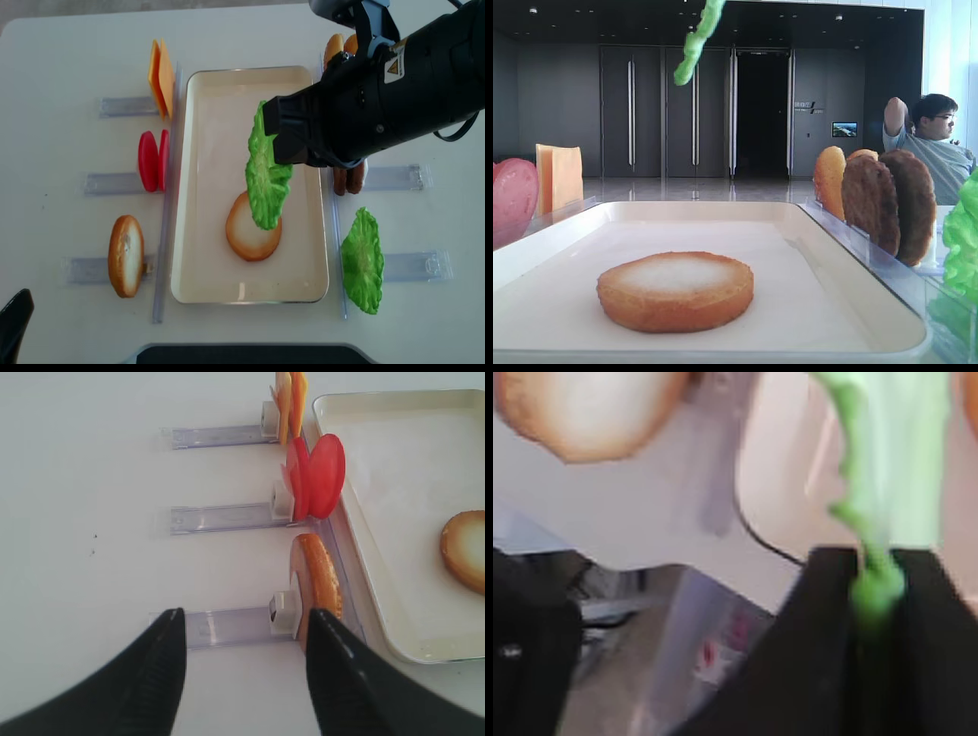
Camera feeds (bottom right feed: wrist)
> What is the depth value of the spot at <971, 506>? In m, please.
0.355 m.
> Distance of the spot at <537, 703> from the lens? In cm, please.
Roughly 52.6 cm from the viewpoint.
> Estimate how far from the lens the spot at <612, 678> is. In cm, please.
147.4 cm.
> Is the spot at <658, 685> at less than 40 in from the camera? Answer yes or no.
No
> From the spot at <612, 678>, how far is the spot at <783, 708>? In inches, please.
55.7 in or so.
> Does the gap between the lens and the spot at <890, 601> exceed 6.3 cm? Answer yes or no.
Yes
